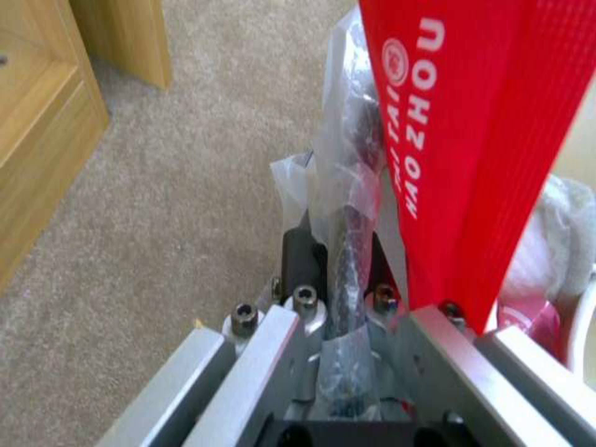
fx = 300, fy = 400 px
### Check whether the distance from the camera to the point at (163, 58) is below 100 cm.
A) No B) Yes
B

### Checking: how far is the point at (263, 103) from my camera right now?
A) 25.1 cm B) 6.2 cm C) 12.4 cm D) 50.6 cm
D

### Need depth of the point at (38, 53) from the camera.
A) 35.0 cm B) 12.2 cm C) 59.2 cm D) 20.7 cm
A

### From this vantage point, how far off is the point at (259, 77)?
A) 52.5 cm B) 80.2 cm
A

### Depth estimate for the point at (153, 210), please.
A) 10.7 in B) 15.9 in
B

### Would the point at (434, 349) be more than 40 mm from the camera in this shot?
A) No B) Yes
B

